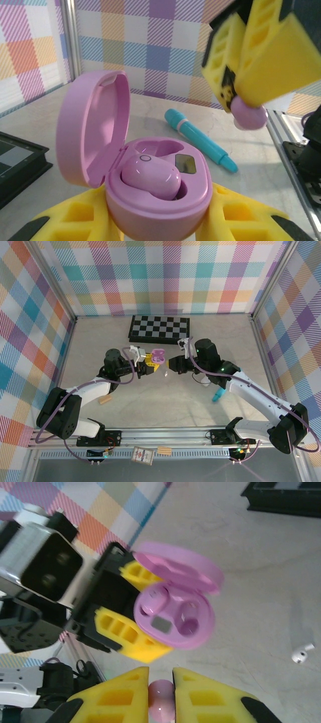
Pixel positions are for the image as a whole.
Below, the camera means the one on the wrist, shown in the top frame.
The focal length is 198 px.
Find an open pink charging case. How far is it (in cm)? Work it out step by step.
Pixel: (156, 213)
Edges: (66, 95), (194, 230)
Size in the image = sqrt((194 - 66)^2 + (230 - 95)^2) = 186 px
Actual size ≈ 5.6 cm
Depth = focal length * actual size / size in the image = 198 * 5.6 / 186 = 6.0 cm
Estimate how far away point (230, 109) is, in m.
0.106
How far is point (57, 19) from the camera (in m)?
0.682
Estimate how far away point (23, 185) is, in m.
0.327
